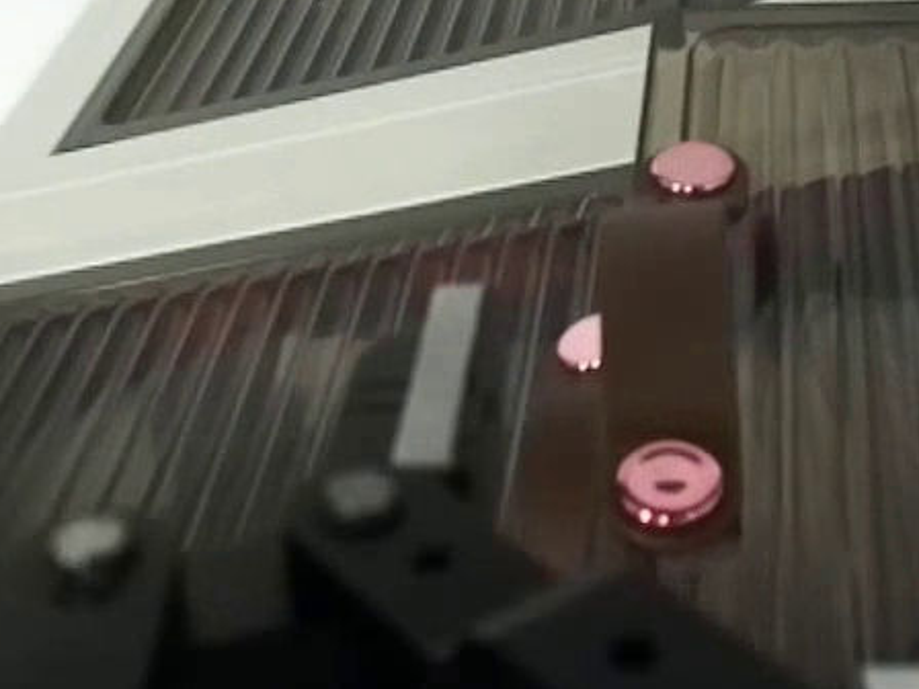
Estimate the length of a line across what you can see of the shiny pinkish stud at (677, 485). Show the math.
Real size ≈ 1.9 cm
Edges: (618, 485), (723, 485)
Apparent size = 723 − 618 = 105 px
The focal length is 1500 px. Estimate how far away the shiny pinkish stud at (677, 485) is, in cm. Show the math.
Depth = focal length × real size ÷ apparent size = 1500 × 1.9 ÷ 105 = 27.1 cm
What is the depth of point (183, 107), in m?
0.468
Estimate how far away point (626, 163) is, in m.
0.365
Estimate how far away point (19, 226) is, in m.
0.434
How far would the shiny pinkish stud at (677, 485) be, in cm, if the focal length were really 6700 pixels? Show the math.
Depth = focal length × real size ÷ apparent size = 6700 × 1.9 ÷ 105 = 121.2 cm
